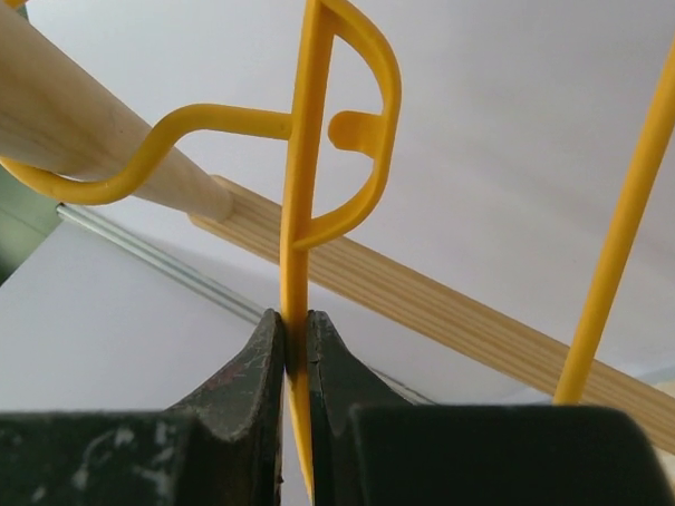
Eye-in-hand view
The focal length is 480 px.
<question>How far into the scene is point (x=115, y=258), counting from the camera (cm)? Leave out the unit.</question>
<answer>98.2</answer>
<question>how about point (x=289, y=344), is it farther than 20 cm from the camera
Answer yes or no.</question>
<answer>No.</answer>
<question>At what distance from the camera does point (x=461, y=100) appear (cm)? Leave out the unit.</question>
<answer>47.4</answer>
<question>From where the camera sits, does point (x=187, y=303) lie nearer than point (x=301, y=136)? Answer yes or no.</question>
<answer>No.</answer>
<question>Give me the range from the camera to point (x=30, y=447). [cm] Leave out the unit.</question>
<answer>3.1</answer>
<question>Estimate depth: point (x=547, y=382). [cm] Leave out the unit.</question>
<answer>42.9</answer>
